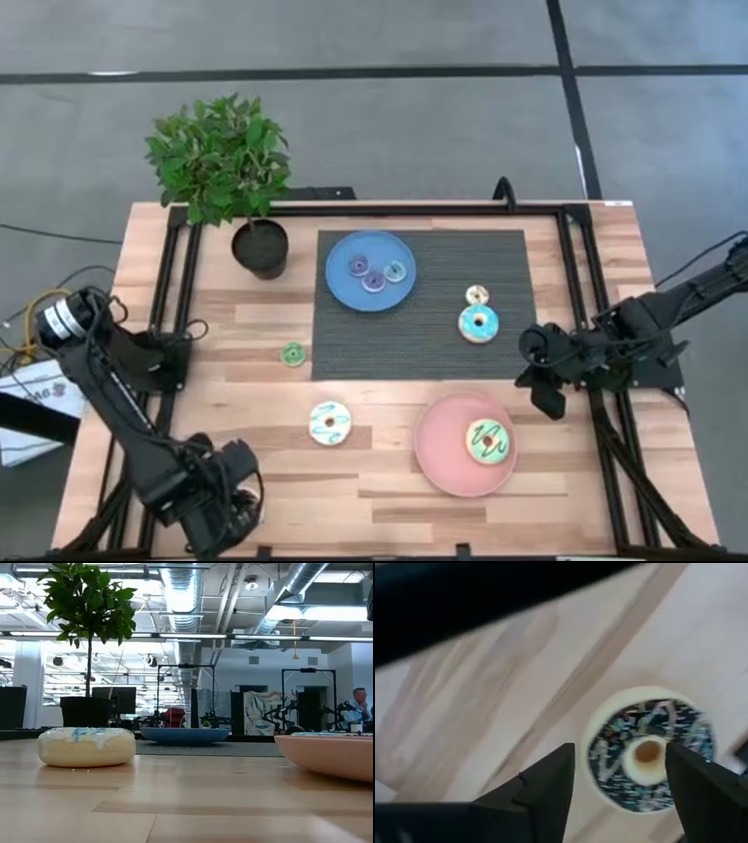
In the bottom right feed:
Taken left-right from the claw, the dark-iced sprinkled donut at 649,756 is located 2.0 centimeters to the right.
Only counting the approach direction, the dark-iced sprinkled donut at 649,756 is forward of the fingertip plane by 3.9 centimeters.
